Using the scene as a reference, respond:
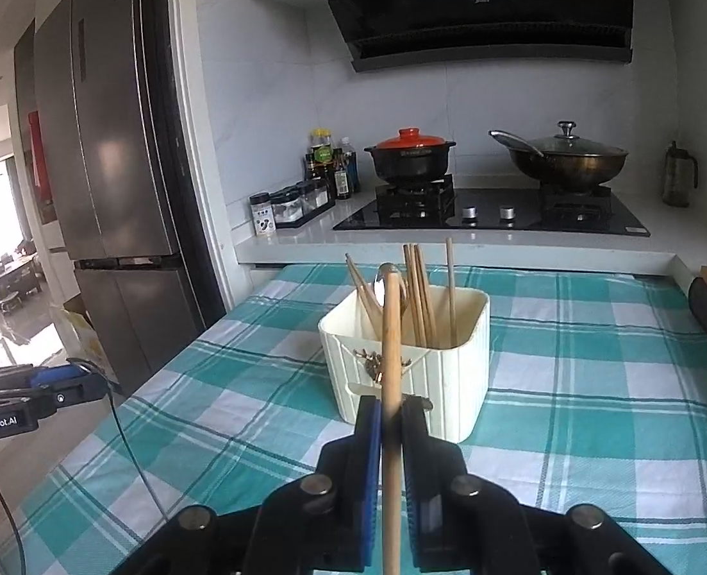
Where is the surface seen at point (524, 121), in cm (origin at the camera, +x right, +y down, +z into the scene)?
(53.7, -53.9, 109.9)

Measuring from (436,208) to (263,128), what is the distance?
1.838 feet

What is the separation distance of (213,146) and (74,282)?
183.0 centimetres

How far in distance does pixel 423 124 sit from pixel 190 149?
0.769 metres

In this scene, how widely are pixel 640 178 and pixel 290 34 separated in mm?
1260

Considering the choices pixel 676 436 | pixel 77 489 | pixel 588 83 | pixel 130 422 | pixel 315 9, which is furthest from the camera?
pixel 315 9

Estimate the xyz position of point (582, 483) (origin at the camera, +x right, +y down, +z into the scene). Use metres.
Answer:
(0.217, 0.188, 0.297)

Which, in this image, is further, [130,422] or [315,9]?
[315,9]

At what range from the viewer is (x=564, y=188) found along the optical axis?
839mm

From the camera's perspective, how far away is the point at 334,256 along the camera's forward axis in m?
0.904

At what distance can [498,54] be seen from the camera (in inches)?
38.69

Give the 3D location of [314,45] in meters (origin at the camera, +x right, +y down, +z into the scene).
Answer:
(-0.161, -0.887, 1.253)

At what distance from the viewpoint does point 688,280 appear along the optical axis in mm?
509

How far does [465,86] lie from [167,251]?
3.444 ft

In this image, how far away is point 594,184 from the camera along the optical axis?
79.5 cm

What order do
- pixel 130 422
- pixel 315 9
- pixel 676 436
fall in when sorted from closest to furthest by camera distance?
1. pixel 676 436
2. pixel 130 422
3. pixel 315 9

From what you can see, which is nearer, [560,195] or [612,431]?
[612,431]

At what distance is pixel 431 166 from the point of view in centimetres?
100.0

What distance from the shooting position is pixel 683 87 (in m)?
0.766

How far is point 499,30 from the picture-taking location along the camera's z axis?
0.910 meters

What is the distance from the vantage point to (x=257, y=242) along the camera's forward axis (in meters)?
1.019

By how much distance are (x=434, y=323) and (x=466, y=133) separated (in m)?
0.975

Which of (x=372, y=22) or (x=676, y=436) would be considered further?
(x=372, y=22)
